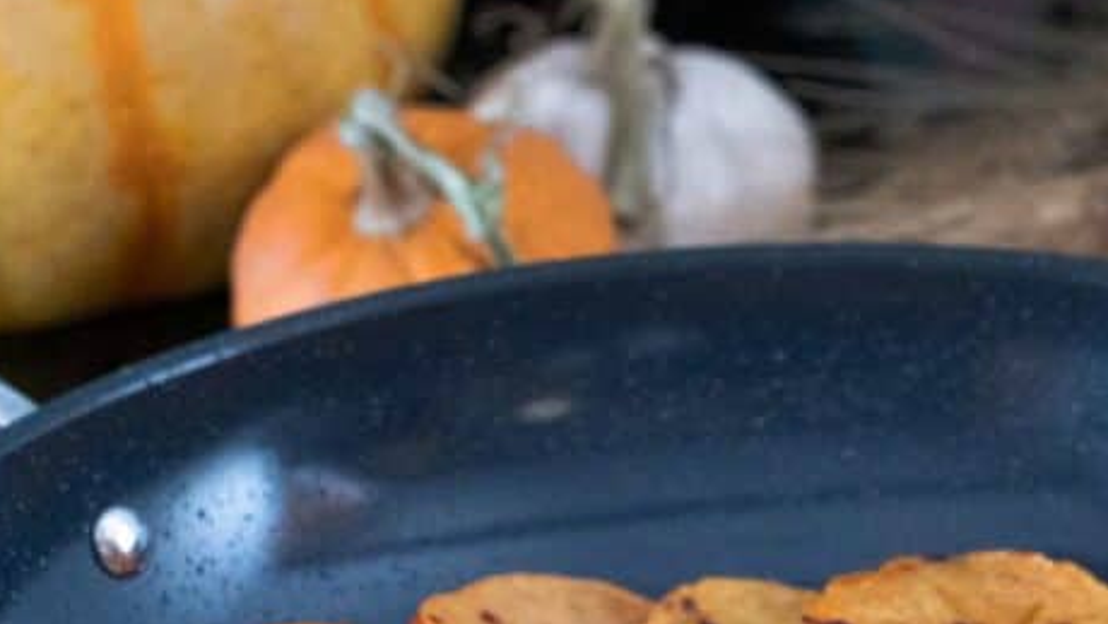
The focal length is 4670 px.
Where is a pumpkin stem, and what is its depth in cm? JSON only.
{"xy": [627, 87], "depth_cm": 98.6}
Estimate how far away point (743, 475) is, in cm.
82.2
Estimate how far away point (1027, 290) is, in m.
0.815
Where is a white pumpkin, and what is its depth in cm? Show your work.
Position in the image: (666, 126)
Edges: (528, 51), (810, 210)
Span in pixels = √((810 - 528)² + (210 - 51)²) = 324 px
Real span ≈ 6.9 cm
Distance from the camera = focal length × real span / span in pixels = 4670 × 6.9 / 324 = 99.5 cm
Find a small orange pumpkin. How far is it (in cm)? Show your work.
Position in the image: (410, 208)
Edges: (239, 239), (593, 179)
Span in pixels = √((593 - 239)² + (239 - 179)²) = 359 px
Real span ≈ 7.2 cm
Distance from the camera = focal length × real span / span in pixels = 4670 × 7.2 / 359 = 93.7 cm
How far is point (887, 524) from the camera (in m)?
0.820
